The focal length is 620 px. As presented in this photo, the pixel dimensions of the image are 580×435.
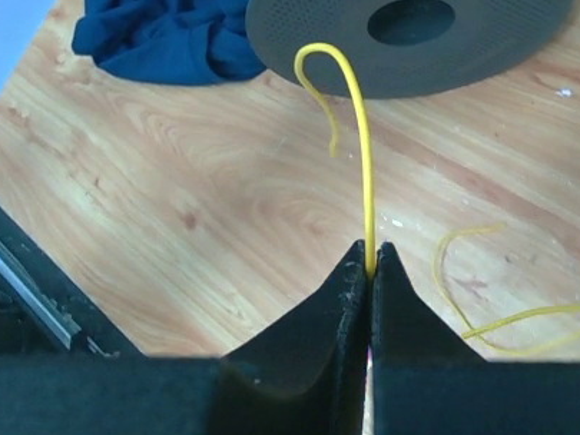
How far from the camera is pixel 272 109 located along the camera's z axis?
543mm

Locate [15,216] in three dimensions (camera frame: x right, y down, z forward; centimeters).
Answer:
(-28.1, -0.3, 70.0)

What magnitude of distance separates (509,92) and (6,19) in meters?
0.630

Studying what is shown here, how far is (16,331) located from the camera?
61.9 cm

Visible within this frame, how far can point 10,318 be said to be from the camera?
623mm

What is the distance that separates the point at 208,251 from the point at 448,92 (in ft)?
0.803

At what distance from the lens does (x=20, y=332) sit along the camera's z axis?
622 millimetres

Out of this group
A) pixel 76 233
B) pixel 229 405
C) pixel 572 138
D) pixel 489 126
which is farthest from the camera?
pixel 76 233

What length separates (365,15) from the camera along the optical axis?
1.170 ft

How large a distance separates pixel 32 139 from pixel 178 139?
0.208m

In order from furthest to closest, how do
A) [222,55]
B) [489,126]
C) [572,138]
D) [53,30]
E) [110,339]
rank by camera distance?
[53,30]
[110,339]
[222,55]
[489,126]
[572,138]

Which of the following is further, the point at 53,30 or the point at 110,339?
the point at 53,30

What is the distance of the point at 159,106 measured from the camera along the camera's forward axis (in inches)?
24.35

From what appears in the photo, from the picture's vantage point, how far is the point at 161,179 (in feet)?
1.957

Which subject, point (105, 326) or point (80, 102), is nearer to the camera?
point (105, 326)

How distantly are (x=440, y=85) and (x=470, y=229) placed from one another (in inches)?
4.34

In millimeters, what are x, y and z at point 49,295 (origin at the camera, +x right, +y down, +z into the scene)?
(-226, 73, 644)

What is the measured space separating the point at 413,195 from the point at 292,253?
0.110 m

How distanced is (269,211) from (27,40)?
1.577 feet

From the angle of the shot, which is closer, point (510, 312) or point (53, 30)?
point (510, 312)

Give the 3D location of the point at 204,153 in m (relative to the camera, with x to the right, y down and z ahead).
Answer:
(-0.075, -0.058, 0.576)

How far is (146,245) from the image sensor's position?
589 millimetres

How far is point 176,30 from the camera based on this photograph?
58.7cm
